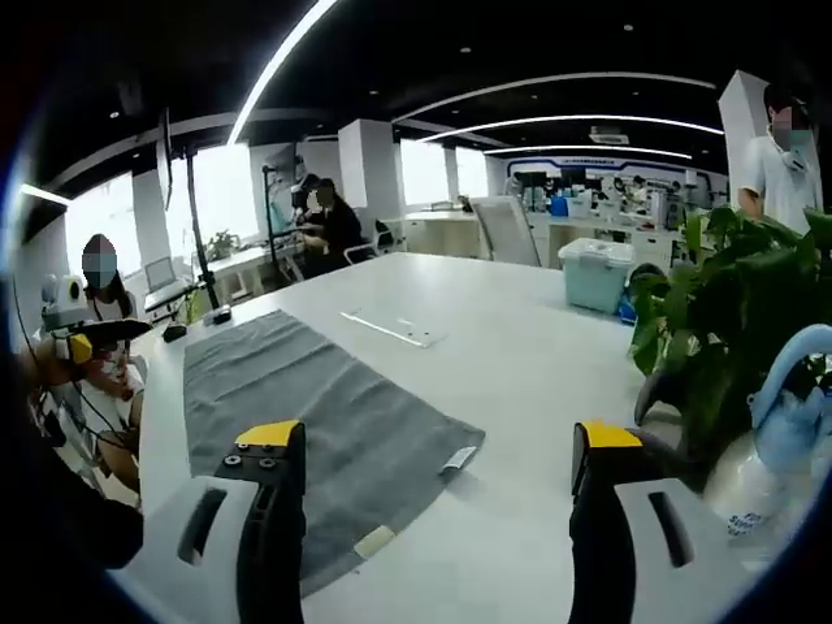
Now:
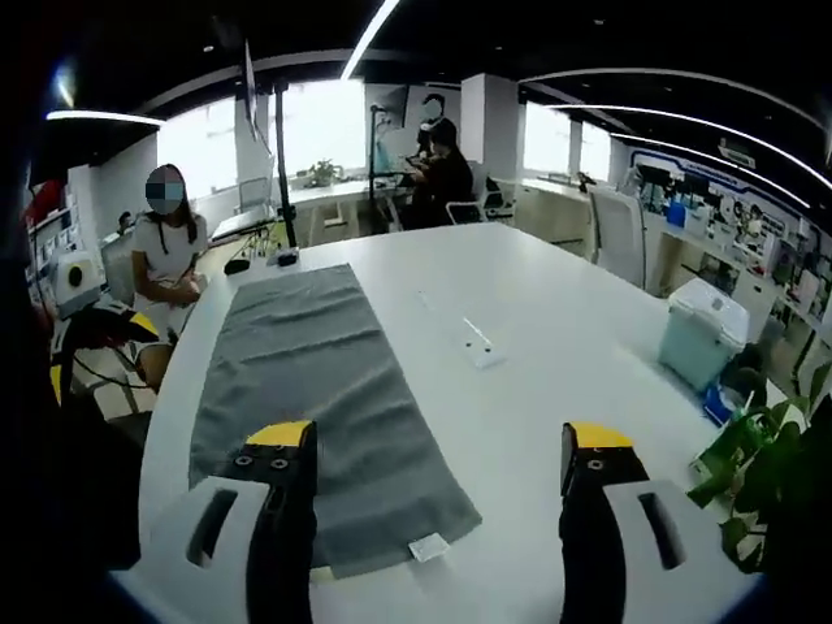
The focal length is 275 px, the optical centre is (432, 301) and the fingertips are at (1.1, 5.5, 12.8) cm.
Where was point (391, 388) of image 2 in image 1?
[362, 376]
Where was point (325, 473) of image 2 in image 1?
[331, 451]
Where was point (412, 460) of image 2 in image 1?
[406, 415]
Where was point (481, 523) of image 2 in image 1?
[485, 434]
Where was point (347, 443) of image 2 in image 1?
[344, 422]
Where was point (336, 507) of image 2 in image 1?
[349, 478]
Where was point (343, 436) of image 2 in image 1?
[336, 420]
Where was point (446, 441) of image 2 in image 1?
[426, 394]
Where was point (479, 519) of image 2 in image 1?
[483, 432]
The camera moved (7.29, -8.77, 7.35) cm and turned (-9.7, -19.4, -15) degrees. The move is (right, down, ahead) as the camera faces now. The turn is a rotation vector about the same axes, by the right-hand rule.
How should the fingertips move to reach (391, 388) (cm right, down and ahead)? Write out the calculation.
Match in image 1: (362, 376)
Lens distortion: small
With the camera's turn undone = (362, 376) rotated by (9.7, 19.4, 15) degrees = (446, 319)
Shift in y = 319 − 388 = -69 px
Pixels from centre = 319 − 301 = 18 px
Depth = (focal length × move down − pixels from centre × move ahead) / shift = (275 × (-8.77) − 18 × 7.35) / (-69) = (-2411.75 − 132.3) / (-69) = -2544.05 / (-69) = 36.9 cm
Right of the camera ≈ -5.7 cm
Down from the camera ≈ 12.1 cm
Offset = (right, down, depth) − fingertips = (-5.7, 12.1, 36.9) − (1.1, 5.5, 12.8) = (-6.8, 6.6, 24.1) cm
Between the fingers? no
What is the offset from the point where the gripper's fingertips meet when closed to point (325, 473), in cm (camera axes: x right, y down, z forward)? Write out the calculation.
Match in image 1: (331, 451)
Lens distortion: too large to triangulate
Estimated depth ≈ 24.5 cm
Right of the camera ≈ -11.9 cm
Down from the camera ≈ 19.2 cm
Offset = (right, down, depth) − fingertips = (-11.9, 19.2, 24.5) − (1.1, 5.5, 12.8) = (-13.0, 13.7, 11.7) cm
Between the fingers? no
